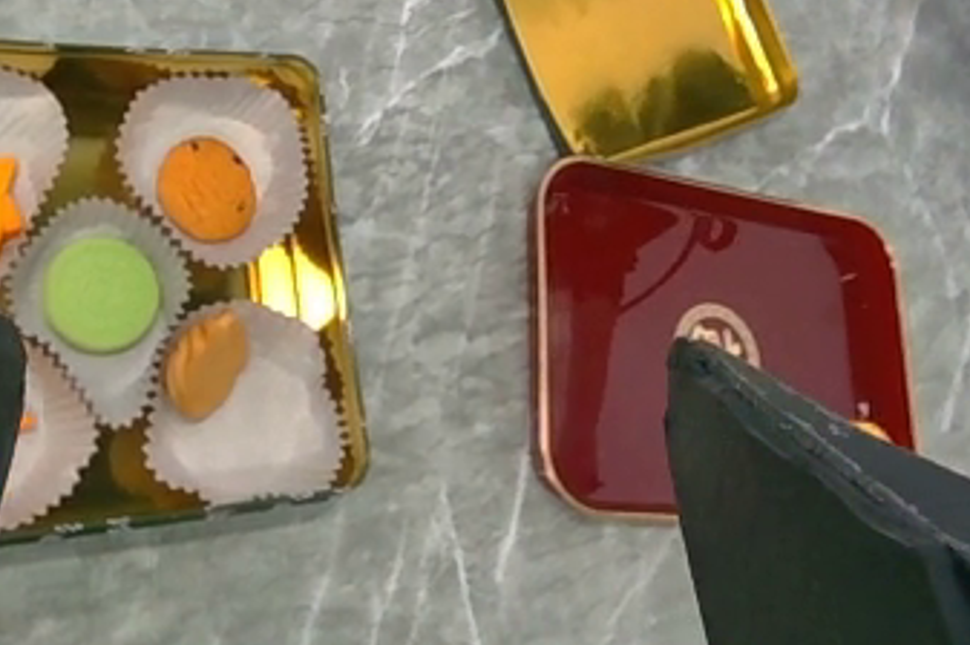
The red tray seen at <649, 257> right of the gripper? Yes
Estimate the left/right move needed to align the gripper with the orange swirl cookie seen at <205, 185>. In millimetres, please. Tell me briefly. About 69 mm left.
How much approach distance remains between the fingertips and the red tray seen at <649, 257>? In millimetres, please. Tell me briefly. 266 mm forward.
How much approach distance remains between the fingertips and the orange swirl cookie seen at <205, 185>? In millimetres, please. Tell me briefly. 218 mm in the pointing direction.
